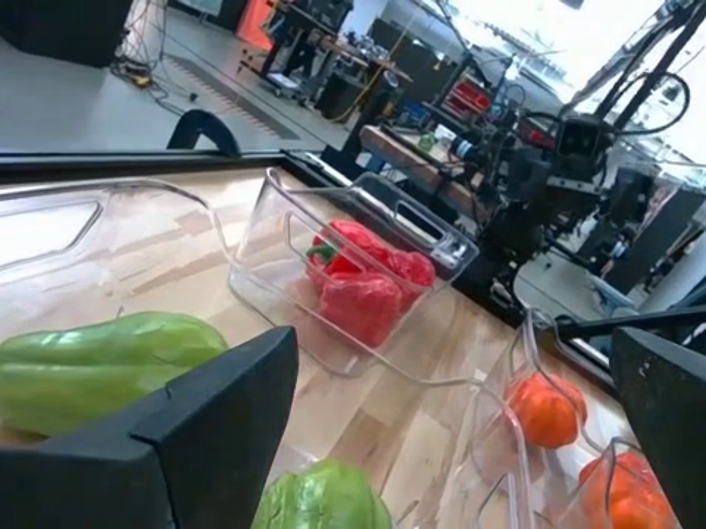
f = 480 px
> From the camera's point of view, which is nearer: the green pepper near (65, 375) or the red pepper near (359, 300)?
The green pepper
